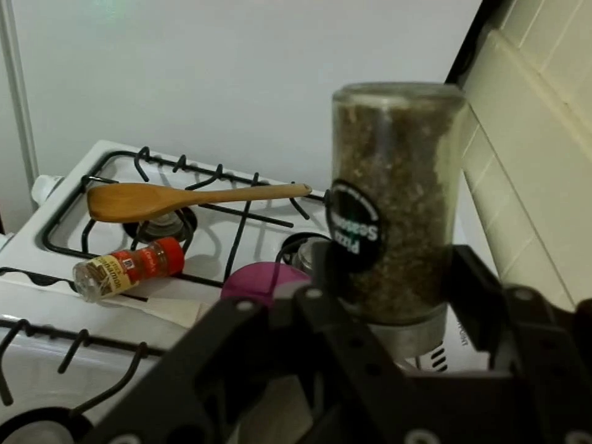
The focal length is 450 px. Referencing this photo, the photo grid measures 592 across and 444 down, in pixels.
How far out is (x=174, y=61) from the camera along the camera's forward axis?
678mm

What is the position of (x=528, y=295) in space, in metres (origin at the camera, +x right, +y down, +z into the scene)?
(0.064, 0.020, 0.124)

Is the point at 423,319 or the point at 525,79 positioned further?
the point at 525,79

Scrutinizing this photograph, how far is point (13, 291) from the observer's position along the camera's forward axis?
489mm

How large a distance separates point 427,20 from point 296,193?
11.87 inches

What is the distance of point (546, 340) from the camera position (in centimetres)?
9.6

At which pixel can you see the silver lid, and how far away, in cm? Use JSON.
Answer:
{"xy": [411, 337], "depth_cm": 14.9}

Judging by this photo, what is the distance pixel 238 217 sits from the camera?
678mm

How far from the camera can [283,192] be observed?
665mm

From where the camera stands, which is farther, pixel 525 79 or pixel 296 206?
pixel 296 206

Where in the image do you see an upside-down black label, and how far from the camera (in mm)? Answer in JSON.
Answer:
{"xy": [354, 226], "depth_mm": 143}

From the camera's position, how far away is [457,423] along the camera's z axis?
0.269 feet

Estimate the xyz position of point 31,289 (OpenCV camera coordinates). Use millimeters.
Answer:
(-285, 73, 495)

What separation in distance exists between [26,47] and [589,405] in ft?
2.672

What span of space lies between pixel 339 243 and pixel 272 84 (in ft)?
1.913

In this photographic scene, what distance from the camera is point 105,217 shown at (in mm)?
547

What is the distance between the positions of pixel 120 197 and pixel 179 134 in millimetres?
212

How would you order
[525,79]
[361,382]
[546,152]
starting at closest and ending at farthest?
[361,382]
[546,152]
[525,79]

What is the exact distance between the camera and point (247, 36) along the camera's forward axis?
64.9cm
